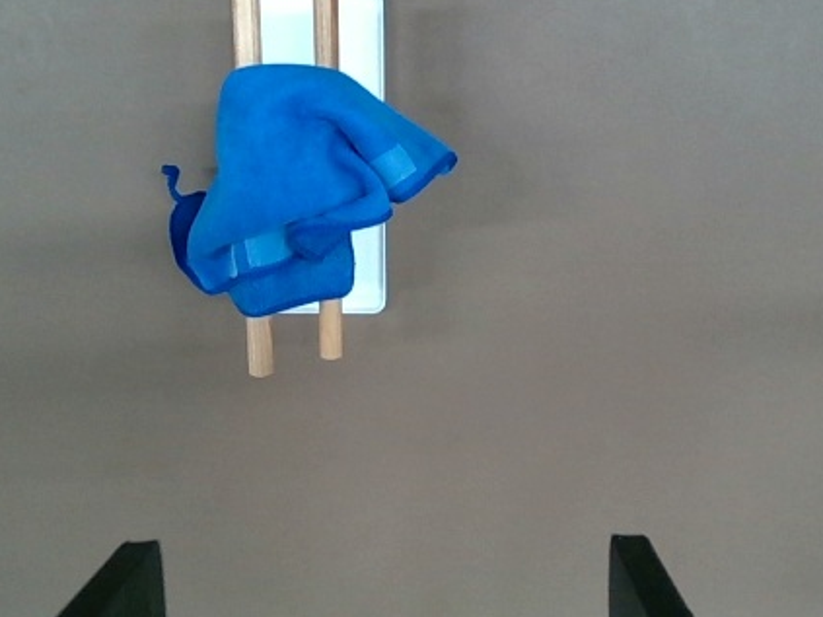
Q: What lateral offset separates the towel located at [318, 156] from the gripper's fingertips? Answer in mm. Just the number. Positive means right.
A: -56
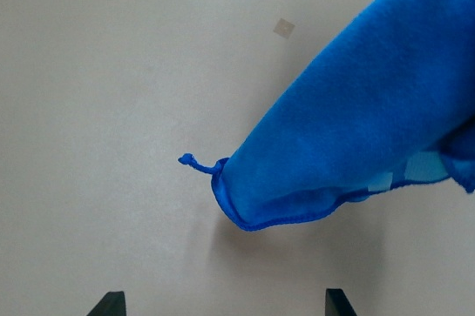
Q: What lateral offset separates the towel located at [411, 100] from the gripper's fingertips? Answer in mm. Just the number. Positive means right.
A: +83
